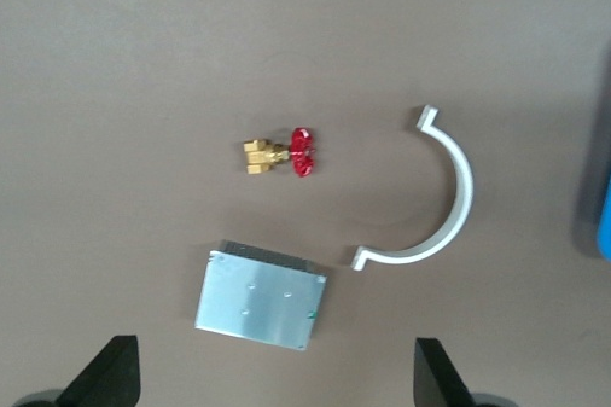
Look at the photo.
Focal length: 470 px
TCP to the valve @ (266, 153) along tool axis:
0.340 metres
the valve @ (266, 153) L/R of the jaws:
Left
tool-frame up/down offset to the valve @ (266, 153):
0.067 metres up
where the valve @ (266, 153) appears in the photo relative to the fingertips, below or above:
Above
